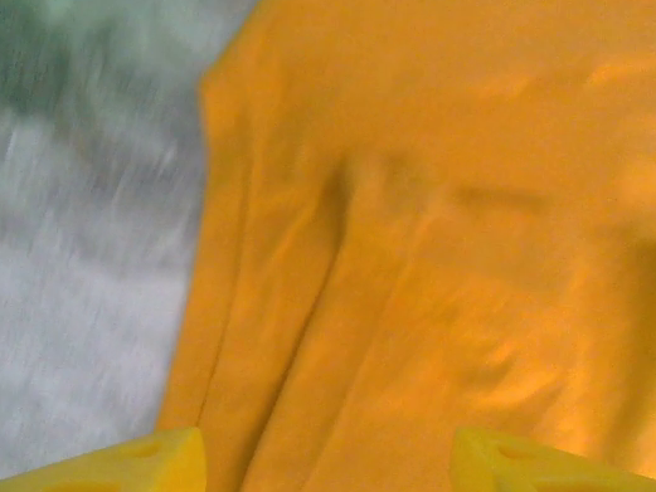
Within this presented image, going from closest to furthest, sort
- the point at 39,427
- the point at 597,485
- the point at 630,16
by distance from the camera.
1. the point at 597,485
2. the point at 39,427
3. the point at 630,16

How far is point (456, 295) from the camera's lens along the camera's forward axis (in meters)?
0.20

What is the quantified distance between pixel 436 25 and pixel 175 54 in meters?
0.11

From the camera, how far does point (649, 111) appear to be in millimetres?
224

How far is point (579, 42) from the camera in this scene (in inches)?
8.75

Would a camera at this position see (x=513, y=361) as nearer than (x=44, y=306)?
No

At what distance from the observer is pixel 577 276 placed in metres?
0.21

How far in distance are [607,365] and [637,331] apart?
1.9 cm

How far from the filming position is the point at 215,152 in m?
0.19

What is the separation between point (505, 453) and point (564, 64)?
0.20m

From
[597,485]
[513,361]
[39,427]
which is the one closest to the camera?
[597,485]

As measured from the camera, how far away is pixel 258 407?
18.3 centimetres

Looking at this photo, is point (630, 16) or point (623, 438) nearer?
point (623, 438)

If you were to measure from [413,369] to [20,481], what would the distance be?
147 mm

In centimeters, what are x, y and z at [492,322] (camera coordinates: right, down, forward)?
(6.7, 3.1, 20.1)

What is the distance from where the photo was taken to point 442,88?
0.689ft

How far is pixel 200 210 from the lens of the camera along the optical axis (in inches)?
7.49

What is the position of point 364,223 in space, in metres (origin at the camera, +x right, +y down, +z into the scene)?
(0.014, -0.009, 0.198)

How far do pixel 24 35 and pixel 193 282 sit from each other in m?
0.11

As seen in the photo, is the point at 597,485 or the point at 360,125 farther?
the point at 360,125

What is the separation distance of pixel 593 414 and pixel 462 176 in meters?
0.11

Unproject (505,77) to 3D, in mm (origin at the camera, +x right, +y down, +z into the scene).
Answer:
(76, -72, 215)

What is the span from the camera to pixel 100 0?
193 millimetres
